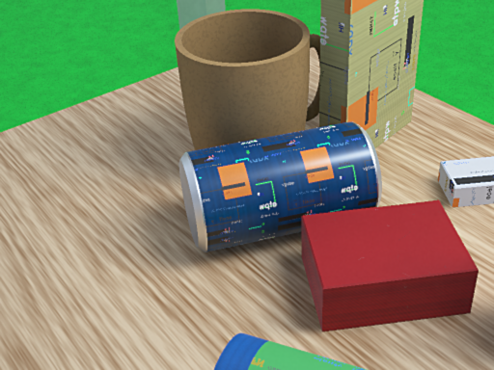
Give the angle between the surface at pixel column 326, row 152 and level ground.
26 deg
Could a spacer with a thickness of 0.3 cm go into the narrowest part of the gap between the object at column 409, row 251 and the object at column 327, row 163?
yep
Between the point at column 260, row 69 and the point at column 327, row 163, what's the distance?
7.6 cm
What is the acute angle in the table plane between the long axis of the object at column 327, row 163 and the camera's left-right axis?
15 deg
